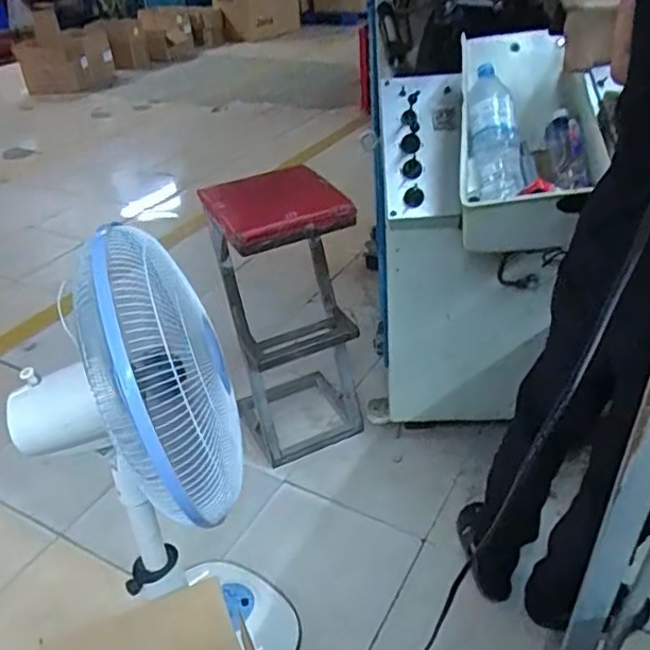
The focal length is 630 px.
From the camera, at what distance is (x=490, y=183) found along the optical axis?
1.209 meters

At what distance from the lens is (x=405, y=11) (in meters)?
1.524

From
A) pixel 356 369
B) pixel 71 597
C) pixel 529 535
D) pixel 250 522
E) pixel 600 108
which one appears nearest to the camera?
pixel 600 108

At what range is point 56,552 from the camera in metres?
1.559

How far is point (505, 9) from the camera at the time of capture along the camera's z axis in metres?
1.252

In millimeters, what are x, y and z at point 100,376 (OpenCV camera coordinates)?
(-316, 73, 888)

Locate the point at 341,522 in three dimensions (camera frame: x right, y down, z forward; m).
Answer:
(0.041, 0.494, 1.581)

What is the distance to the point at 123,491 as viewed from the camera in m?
0.964

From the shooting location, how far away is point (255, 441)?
1.748 meters

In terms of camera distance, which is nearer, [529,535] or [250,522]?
[529,535]

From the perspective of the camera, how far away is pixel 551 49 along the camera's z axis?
4.043ft

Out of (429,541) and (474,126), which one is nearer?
(474,126)

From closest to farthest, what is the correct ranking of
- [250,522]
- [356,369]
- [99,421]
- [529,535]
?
[99,421], [529,535], [250,522], [356,369]

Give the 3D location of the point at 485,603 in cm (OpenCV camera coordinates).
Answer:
(34.5, 59.8, 135.2)

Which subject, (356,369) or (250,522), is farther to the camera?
(356,369)

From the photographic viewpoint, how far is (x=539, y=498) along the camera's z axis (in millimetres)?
1256

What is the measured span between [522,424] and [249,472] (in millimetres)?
746

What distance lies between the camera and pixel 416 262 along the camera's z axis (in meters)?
1.415

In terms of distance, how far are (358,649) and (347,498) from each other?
39.8 cm

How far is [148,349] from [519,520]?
84.5 centimetres

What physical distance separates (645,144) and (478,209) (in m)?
0.329

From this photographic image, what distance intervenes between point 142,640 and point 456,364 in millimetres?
923

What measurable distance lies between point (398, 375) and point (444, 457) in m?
0.266
